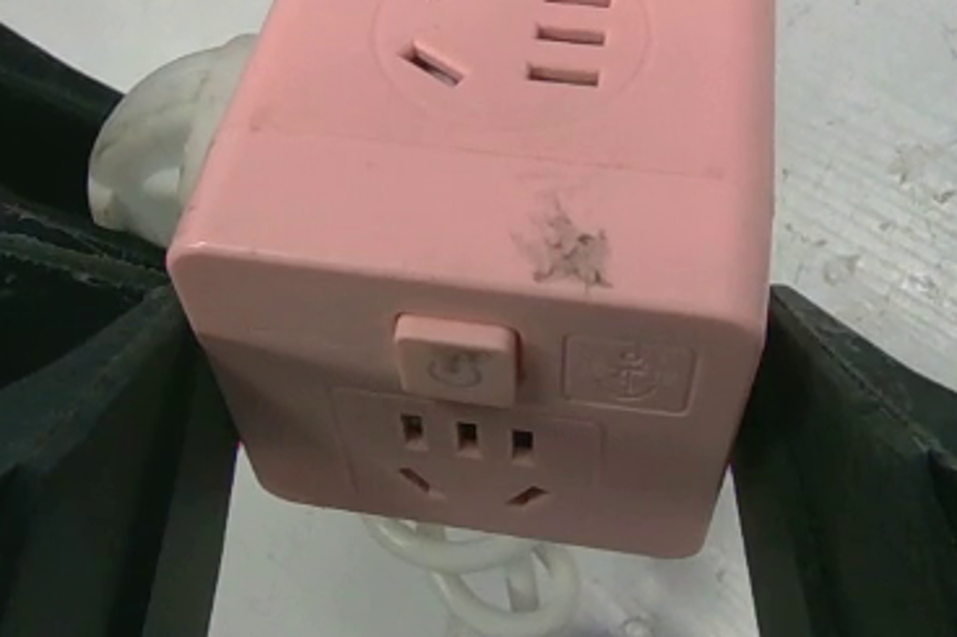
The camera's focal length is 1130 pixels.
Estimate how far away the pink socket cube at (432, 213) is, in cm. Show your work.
Real span: about 5.7 cm
Opposite edges: (193, 192), (768, 243)
Apparent span = sqrt((768 - 193)^2 + (243 - 192)^2) = 577 px
Depth = focal length * real span / apparent span = 1130 * 5.7 / 577 = 11.2 cm
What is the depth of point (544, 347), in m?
0.11
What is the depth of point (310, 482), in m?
0.14
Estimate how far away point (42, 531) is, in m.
0.08
